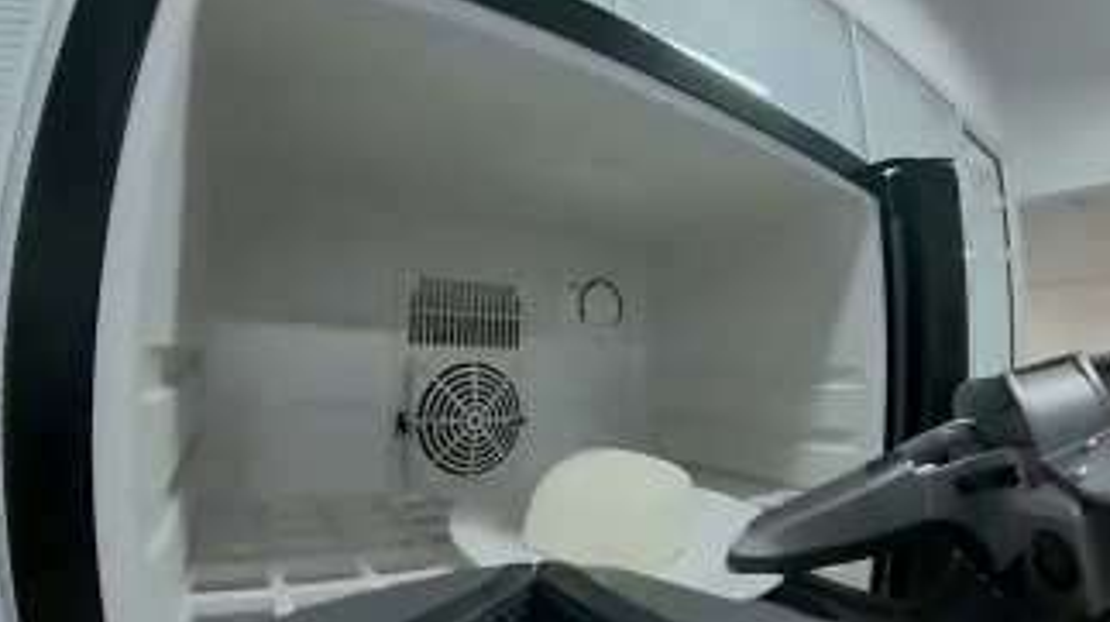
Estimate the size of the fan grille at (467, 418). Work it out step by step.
Actual size ~ 7.5 cm
Edges: (443, 468), (492, 369)
Size in the image = sqrt((492 - 443)**2 + (468 - 369)**2) = 110 px
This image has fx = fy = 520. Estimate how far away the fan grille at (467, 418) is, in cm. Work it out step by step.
Distance from the camera = focal length * actual size / size in the image = 520 * 7.5 / 110 = 35.5 cm
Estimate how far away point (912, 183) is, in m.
0.27
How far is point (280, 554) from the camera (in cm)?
19.2
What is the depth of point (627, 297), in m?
0.43
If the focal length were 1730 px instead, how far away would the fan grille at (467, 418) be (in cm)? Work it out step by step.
Distance from the camera = focal length * actual size / size in the image = 1730 * 7.5 / 110 = 118.0 cm
